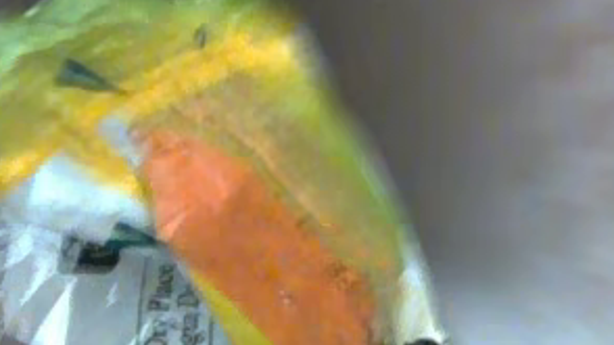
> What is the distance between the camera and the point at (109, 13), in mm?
Looks like 119 millimetres.
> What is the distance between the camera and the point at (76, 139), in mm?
Looks like 110 millimetres.
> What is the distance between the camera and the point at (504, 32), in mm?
Looks like 149 millimetres.
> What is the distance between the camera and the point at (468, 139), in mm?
Looks like 149 millimetres.
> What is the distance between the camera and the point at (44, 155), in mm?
Looks like 111 millimetres.
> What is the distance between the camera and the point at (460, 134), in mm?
Looks like 149 millimetres.
